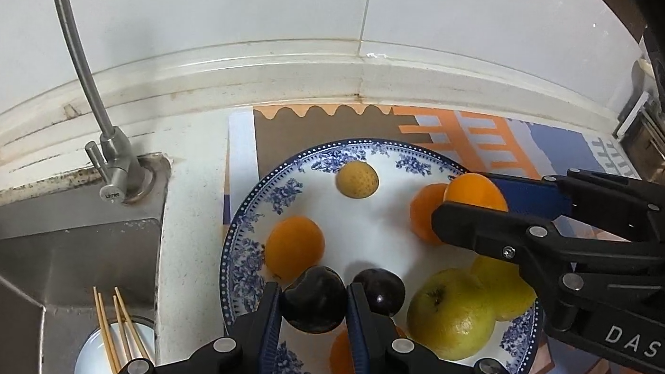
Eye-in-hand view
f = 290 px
If the items were numbered upward starting from the bottom of the picture, which of the small yellow fruit at column 357, row 179 or the green apple gets the larger number? the small yellow fruit
If this photo were rotated 90 degrees counterclockwise, would the green apple be above or below the orange at column 342, row 354? above
If the yellow-green fruit at column 504, row 291 were pushed straight away from the small yellow fruit at column 357, row 179, which way would it move from the camera's view, right or left? right
Which direction, left or right from the camera's perspective, does the green apple travel if someone pushes it directly away from the orange at column 342, row 354? right
The arm must reach the yellow-green fruit at column 504, row 291, starting from the small yellow fruit at column 357, row 179; which direction across the image is that, left or right? right
A list sorted from nearest to farthest from the camera puts the small yellow fruit at column 357, row 179 before the green apple. Is that order correct or wrong? wrong
